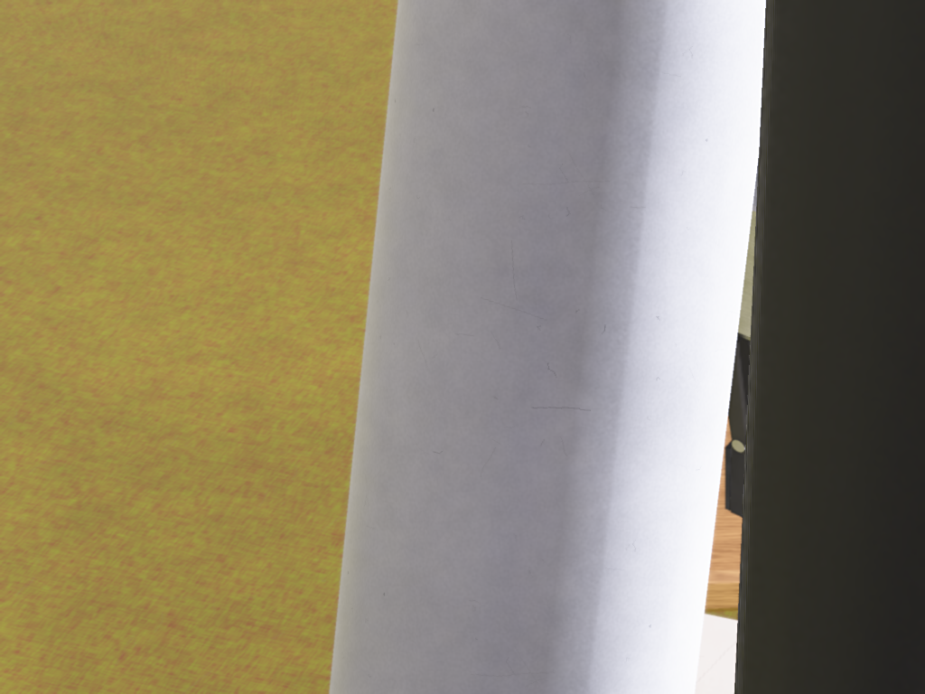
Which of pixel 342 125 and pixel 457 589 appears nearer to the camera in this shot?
pixel 457 589

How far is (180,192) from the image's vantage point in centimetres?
355.0

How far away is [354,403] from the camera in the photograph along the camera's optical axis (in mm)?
3028

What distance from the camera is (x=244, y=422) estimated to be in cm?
298.0

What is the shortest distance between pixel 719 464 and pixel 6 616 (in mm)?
2041

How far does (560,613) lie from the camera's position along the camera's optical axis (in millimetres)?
615

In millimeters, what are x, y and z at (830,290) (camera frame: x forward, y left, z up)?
(361, -46, 7)

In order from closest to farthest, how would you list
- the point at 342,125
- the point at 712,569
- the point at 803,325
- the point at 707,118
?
the point at 803,325 < the point at 707,118 < the point at 712,569 < the point at 342,125

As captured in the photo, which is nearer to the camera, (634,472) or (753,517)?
(753,517)

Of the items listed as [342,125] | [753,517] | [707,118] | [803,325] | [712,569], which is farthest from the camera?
[342,125]

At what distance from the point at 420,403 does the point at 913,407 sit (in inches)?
10.42

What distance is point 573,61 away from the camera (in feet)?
1.955

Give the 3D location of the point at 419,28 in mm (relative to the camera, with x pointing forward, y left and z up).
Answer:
(616, 9, 69)

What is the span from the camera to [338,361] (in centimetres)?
311.9

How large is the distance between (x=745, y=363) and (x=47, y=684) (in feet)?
5.687

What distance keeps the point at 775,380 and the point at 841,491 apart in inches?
0.66

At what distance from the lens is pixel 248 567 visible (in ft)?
8.873

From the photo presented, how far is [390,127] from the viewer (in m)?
0.631

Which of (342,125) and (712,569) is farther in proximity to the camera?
(342,125)

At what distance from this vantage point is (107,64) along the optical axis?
3965 mm

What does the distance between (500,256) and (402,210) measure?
2.9 centimetres

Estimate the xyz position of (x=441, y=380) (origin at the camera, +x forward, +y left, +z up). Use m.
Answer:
(0.614, 0.005, -0.007)

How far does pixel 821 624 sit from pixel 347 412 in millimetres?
2630
